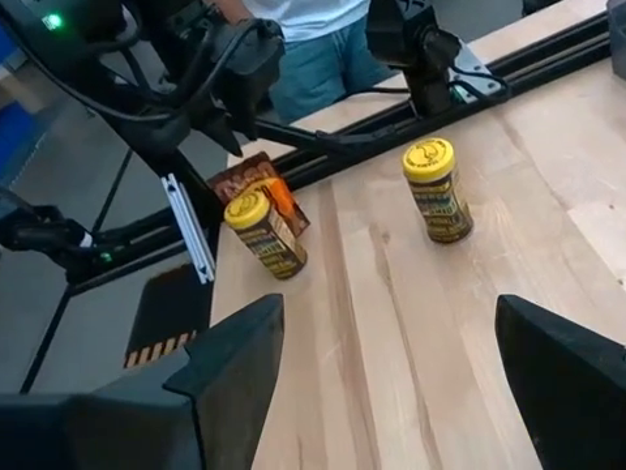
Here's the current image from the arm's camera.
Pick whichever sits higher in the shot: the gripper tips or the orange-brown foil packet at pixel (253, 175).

the orange-brown foil packet at pixel (253, 175)

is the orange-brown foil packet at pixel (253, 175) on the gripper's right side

no

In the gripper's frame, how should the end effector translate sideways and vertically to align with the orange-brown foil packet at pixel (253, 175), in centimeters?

12.4 left and 5.1 down

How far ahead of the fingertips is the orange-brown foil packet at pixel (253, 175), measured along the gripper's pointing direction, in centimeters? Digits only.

39.1

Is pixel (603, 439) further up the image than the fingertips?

no

